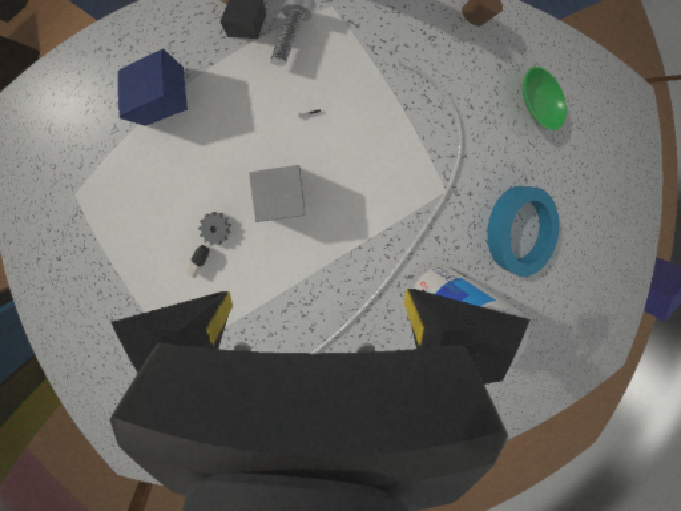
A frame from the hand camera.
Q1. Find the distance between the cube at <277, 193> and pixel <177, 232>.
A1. The segment joining the cube at <277, 193> and pixel <177, 232> has a length of 12.1 cm.

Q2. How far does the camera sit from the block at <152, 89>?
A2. The distance from the camera to the block at <152, 89> is 16.1 cm.

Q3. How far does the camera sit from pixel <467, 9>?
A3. From the viewpoint of this photo, pixel <467, 9> is 20.3 cm away.

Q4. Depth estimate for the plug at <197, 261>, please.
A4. Along the camera's viewing axis, the plug at <197, 261> is 23.8 cm out.

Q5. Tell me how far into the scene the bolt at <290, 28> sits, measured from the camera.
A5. From where the picture was taken, the bolt at <290, 28> is about 18.8 cm away.

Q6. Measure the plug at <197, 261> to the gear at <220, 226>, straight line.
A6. Straight-line distance, the plug at <197, 261> to the gear at <220, 226>: 4.0 cm.

